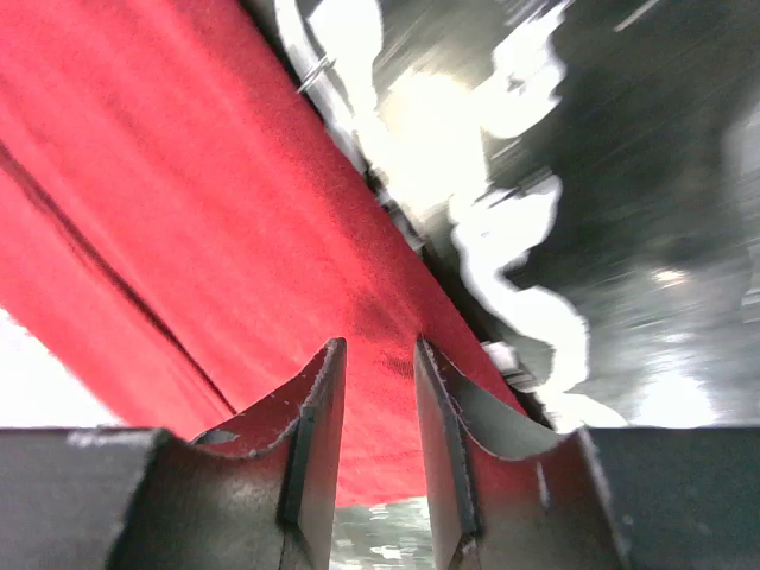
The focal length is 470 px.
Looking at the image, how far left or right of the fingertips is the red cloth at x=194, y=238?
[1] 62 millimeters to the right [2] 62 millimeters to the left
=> [2]
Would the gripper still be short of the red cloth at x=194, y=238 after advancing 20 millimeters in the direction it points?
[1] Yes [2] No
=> [1]
